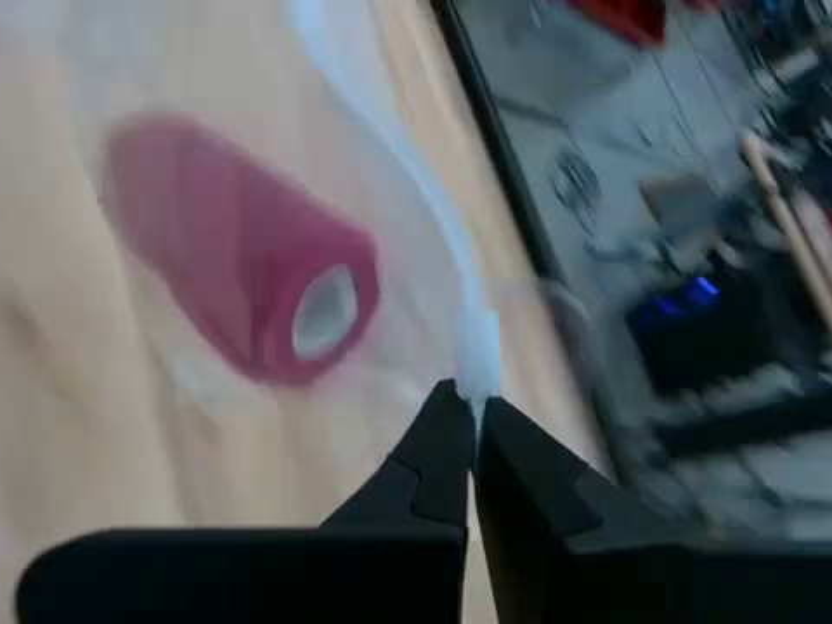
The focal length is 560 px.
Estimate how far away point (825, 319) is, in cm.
191.4
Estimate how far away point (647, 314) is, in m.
2.521
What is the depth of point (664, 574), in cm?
4.1
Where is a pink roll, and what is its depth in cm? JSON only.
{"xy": [264, 262], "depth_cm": 33.5}
